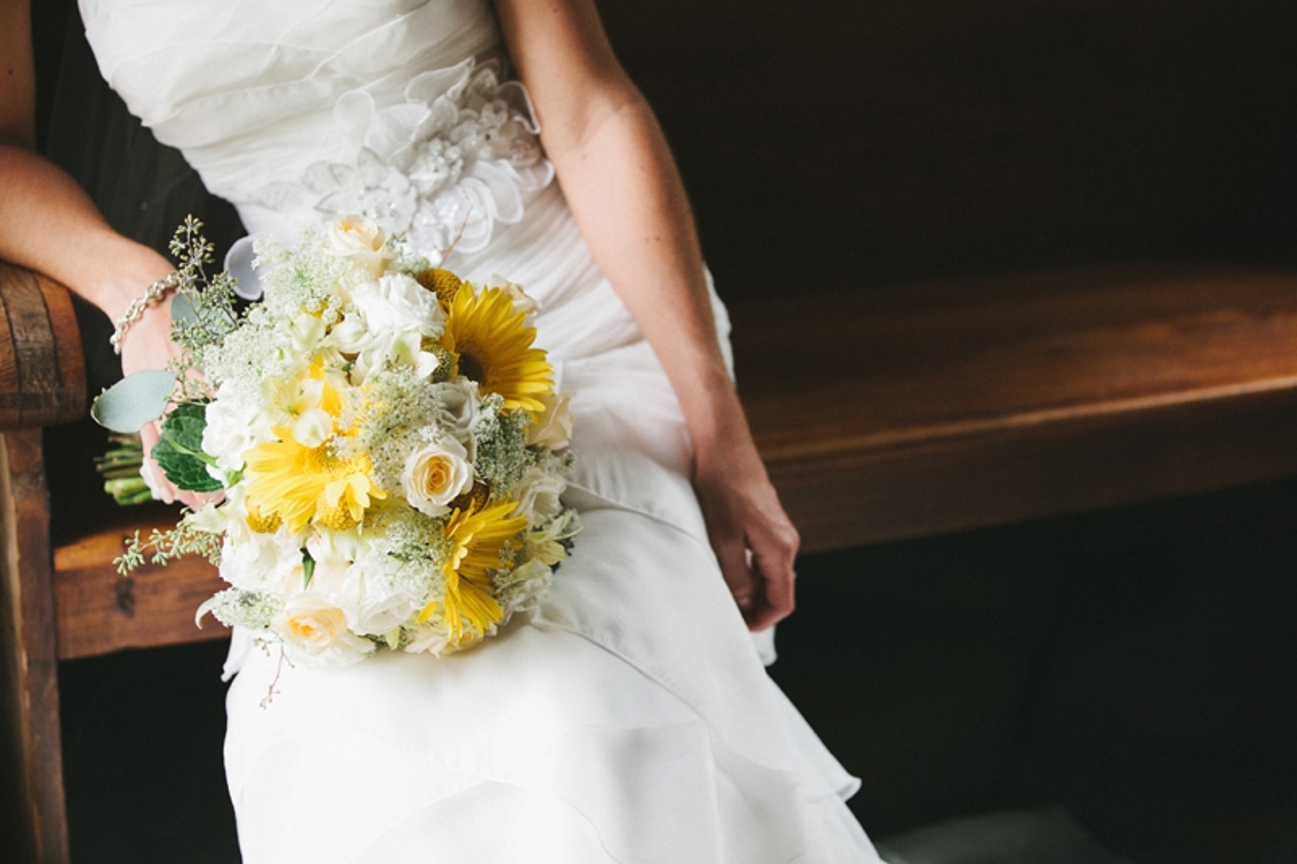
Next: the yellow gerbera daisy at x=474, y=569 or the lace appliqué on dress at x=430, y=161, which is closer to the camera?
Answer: The yellow gerbera daisy.
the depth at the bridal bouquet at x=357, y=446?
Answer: 0.99 metres.
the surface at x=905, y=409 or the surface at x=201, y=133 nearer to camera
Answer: The surface at x=201, y=133.
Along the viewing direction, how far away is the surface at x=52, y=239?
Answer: 1.30 metres.
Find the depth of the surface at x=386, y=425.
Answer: 1.00 metres.
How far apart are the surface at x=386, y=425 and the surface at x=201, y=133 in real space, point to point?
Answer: 0.46 metres.
